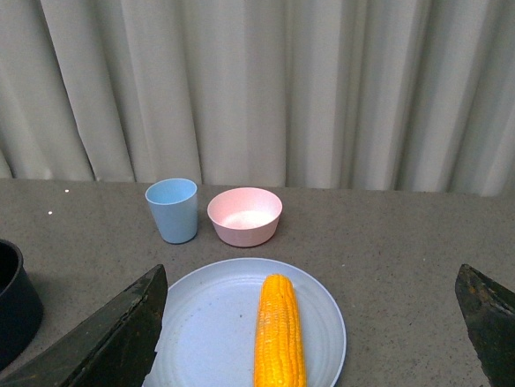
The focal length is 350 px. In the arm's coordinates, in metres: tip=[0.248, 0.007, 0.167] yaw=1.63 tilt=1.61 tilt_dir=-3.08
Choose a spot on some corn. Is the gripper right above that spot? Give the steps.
Corn: pixel (279, 370)
Spot straight below the gripper: below the picture
Offset right in the picture ≈ -0.011 m
Offset up in the picture ≈ 0.128 m
Picture right, in the arm's axes = (cos(yaw), sin(yaw)) = (cos(1.63), sin(1.63)) = (-0.059, 0.998)
Picture up, in the arm's axes = (-sin(yaw), cos(yaw)) = (-0.998, -0.059)
Move = offset right × picture right + offset up × picture up = -0.011 × (-0.059, 0.998) + 0.128 × (-0.998, -0.059) = (-0.127, -0.019) m
Target = tip + move = (0.248, 0.007) + (-0.127, -0.019) = (0.121, -0.012) m
Distance to move = √((-0.127)² + (-0.019)²) = 0.128 m
Lined up (within 0.02 m)? 0.128 ≥ 0.02, so no
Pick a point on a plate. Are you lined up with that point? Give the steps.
Plate: pixel (203, 364)
Spot straight below the gripper: below the picture
Offset right in the picture ≈ -0.093 m
Offset up in the picture ≈ 0.165 m
Picture right, in the arm's axes = (cos(yaw), sin(yaw)) = (cos(1.63), sin(1.63)) = (-0.059, 0.998)
Picture up, in the arm's axes = (-sin(yaw), cos(yaw)) = (-0.998, -0.059)
Move = offset right × picture right + offset up × picture up = -0.093 × (-0.059, 0.998) + 0.165 × (-0.998, -0.059) = (-0.159, -0.103) m
Target = tip + move = (0.248, 0.007) + (-0.159, -0.103) = (0.089, -0.096) m
Distance to move = √((-0.159)² + (-0.103)²) = 0.189 m
Lined up (within 0.02 m)? 0.189 ≥ 0.02, so no
